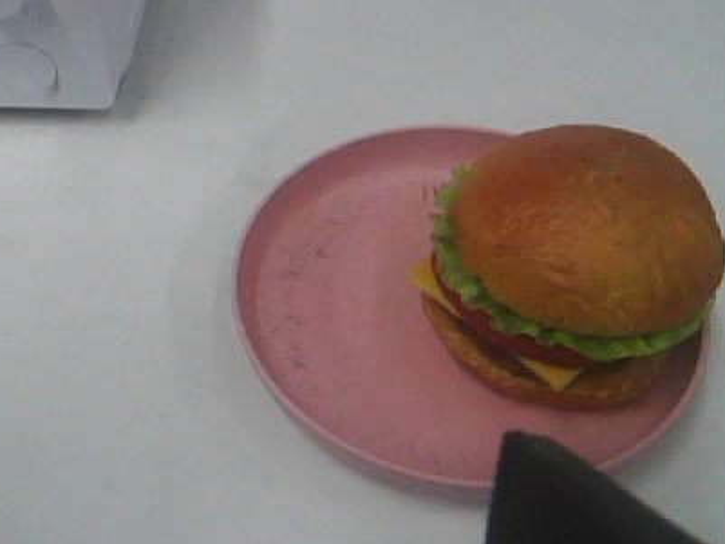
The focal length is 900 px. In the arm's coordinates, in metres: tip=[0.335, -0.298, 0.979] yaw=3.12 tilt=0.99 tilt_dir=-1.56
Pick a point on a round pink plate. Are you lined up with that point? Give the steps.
Round pink plate: pixel (340, 322)
Spot straight below the gripper: below the image
Gap right in the image ≈ 0.047 m
Gap up in the image ≈ 0.185 m
Image right, in the arm's axes = (cos(yaw), sin(yaw)) = (cos(3.12), sin(3.12)) = (-1.000, 0.022)
Image up, in the arm's axes = (-sin(yaw), cos(yaw)) = (-0.022, -1.000)
Move = gap right × image right + gap up × image up = 0.047 × (-1.000, 0.022) + 0.185 × (-0.022, -1.000) = (-0.051, -0.184) m
Goal = tip + move = (0.335, -0.298) + (-0.051, -0.184) = (0.284, -0.482) m
Distance to move = √((-0.051)² + (-0.184)²) = 0.191 m
Lined up (within 0.02 m)? 0.191 ≥ 0.02, so no
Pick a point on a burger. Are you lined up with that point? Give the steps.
Burger: pixel (575, 268)
Spot straight below the gripper: below the image
Gap right in the image ≈ 0.128 m
Gap up in the image ≈ 0.154 m
Image right, in the arm's axes = (cos(yaw), sin(yaw)) = (cos(3.12), sin(3.12)) = (-1.000, 0.022)
Image up, in the arm's axes = (-sin(yaw), cos(yaw)) = (-0.022, -1.000)
Move = gap right × image right + gap up × image up = 0.128 × (-1.000, 0.022) + 0.154 × (-0.022, -1.000) = (-0.131, -0.151) m
Goal = tip + move = (0.335, -0.298) + (-0.131, -0.151) = (0.204, -0.449) m
Distance to move = √((-0.131)² + (-0.151)²) = 0.200 m
Lined up (within 0.02 m)? 0.200 ≥ 0.02, so no
